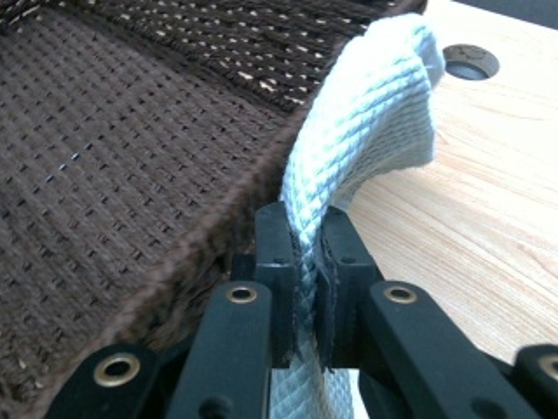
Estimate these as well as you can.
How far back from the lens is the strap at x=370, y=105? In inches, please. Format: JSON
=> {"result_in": 3.6}
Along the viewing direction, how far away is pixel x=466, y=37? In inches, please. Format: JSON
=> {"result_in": 13.8}
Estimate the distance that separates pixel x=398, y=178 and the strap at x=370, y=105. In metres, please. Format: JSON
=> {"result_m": 0.182}
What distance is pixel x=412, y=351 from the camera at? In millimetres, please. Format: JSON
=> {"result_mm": 55}
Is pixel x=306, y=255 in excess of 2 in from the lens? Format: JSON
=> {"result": true}
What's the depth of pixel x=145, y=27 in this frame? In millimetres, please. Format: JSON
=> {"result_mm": 342}
